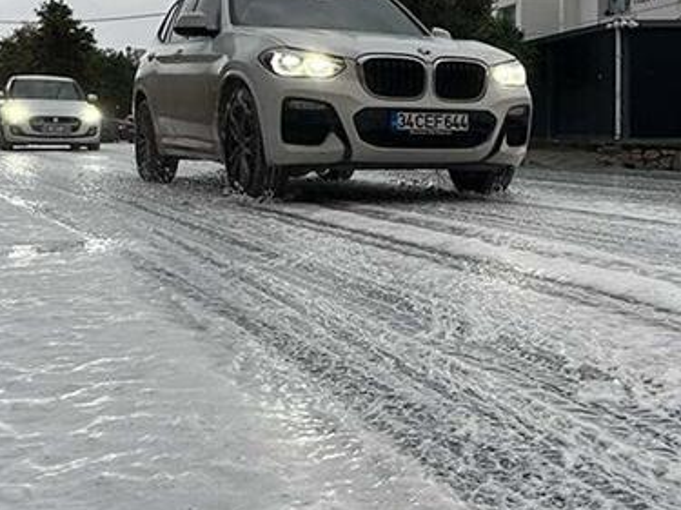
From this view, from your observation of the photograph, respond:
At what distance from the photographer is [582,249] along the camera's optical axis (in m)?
4.59

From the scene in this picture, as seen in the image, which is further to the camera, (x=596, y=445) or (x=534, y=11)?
(x=534, y=11)

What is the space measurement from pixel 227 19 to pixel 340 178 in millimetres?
2196

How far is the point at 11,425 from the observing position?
2.24m

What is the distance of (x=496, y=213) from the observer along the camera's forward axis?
6.26 metres

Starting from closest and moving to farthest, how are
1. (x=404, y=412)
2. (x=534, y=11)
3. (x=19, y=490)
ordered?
1. (x=19, y=490)
2. (x=404, y=412)
3. (x=534, y=11)

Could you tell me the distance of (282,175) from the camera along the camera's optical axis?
6.84 meters

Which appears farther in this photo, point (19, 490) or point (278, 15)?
point (278, 15)

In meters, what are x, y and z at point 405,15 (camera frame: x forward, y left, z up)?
(7.98, -0.50, 1.84)

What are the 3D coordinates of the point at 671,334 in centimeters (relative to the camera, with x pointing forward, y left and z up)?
(286, -92, -23)

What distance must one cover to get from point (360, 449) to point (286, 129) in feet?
15.6

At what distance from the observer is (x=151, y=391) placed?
2.48 meters

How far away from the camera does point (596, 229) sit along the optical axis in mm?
5379

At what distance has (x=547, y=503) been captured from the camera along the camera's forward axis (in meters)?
1.74

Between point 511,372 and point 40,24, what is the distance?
2928 inches

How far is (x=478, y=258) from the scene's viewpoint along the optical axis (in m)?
4.34

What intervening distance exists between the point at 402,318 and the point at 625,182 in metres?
8.00

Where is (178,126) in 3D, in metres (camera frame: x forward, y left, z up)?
(8.80, 1.33, 1.07)

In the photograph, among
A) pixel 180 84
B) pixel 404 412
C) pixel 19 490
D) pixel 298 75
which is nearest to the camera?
pixel 19 490

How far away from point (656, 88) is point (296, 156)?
44.9 feet

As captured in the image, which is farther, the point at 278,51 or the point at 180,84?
the point at 180,84

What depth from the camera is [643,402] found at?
226cm

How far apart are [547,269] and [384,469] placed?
226cm
